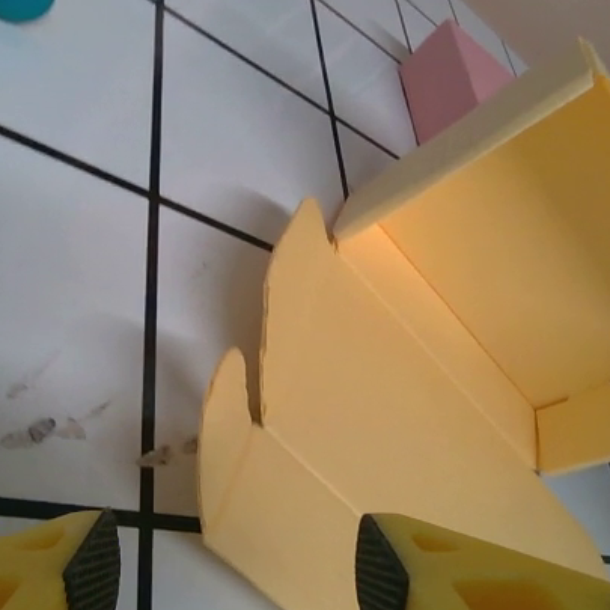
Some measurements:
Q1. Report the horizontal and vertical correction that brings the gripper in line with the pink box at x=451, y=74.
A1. You'd go 12.3 centimeters to the right and 4.9 centimeters up.

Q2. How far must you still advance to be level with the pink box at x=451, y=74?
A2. 29.7 centimeters from the fingertips.

